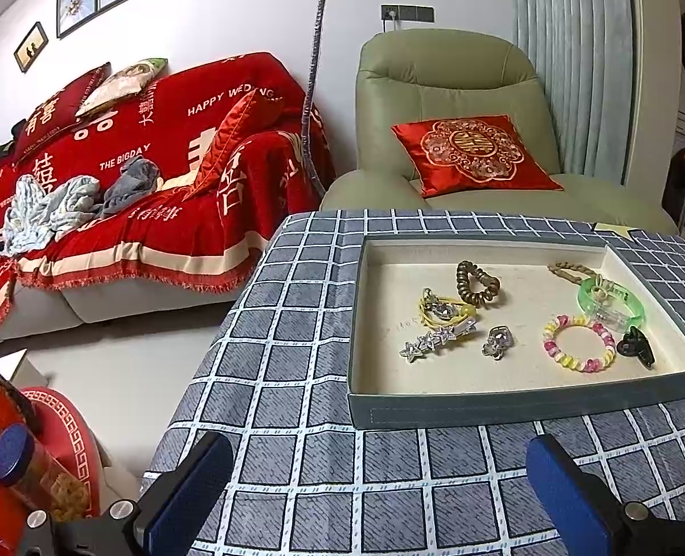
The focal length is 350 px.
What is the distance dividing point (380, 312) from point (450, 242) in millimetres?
117

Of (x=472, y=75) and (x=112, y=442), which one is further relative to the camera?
(x=472, y=75)

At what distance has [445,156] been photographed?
926mm

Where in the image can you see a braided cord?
(571,271)

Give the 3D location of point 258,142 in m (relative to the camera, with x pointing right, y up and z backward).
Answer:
(-0.225, 0.361, -0.863)

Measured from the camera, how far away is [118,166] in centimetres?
135.6

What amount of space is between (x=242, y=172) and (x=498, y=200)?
2.114 ft

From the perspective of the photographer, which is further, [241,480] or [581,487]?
[241,480]

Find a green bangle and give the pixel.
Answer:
[611, 300]

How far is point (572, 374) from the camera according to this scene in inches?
8.38

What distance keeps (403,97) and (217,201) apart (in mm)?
739

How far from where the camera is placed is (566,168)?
1.172 meters

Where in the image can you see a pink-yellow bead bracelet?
(579, 343)

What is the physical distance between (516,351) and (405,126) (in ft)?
3.336

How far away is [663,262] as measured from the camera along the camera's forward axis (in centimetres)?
35.3

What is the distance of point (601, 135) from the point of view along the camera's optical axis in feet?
3.091

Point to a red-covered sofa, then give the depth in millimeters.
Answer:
[146,239], 948 millimeters

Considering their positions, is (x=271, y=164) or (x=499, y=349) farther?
(x=271, y=164)

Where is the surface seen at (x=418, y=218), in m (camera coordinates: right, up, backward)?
(0.107, 0.087, -0.489)

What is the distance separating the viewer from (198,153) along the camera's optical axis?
136.9 centimetres

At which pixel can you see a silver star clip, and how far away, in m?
[434,340], 0.252 m

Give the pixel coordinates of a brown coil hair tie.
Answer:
(480, 285)

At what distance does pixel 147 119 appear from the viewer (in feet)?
4.351
